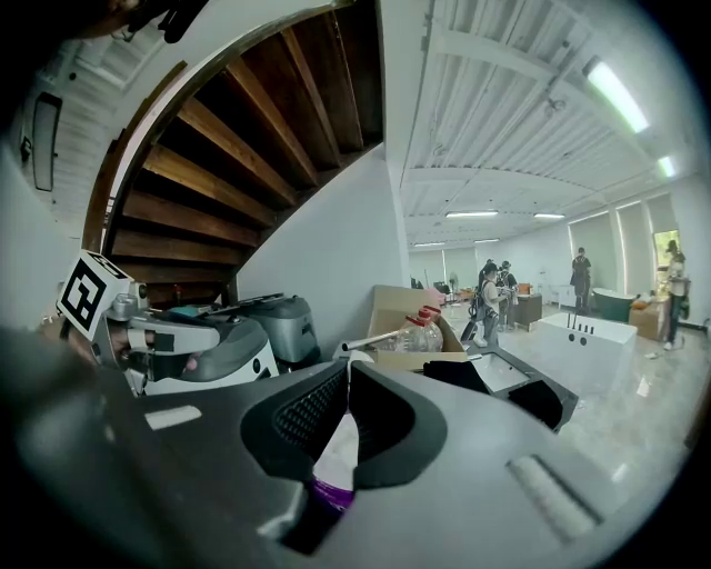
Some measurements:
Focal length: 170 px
(1) how far away is the spot at pixel (409, 197) from the camera in this shot
(Unit: meters)
Solution: 2.78
(2) The spot at pixel (479, 378) — depth, in meters?
Solution: 0.39
(3) Tell me the distance between the camera and the spot at pixel (416, 182). (Unit: meters)
Solution: 2.00
(4) What is the distance between the spot at pixel (338, 143) and the spot at pixel (479, 378), measured point to point, in meters?
Solution: 1.77
(5) Does the spot at pixel (249, 306) lie beyond 0.5 m of the camera?
Solution: Yes
